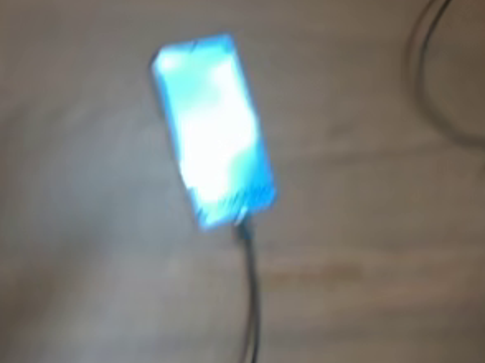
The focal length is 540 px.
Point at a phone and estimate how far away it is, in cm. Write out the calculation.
Position in the image: (211, 117)
Endpoints: (191, 42), (238, 219)
Apparent size = sqrt((238 - 191)**2 + (219 - 42)**2) = 183 px
True size ~ 16.4 cm
Depth = focal length * true size / apparent size = 540 * 16.4 / 183 = 48.4 cm
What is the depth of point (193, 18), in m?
0.491
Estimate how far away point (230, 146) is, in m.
0.481
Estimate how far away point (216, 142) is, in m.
0.478
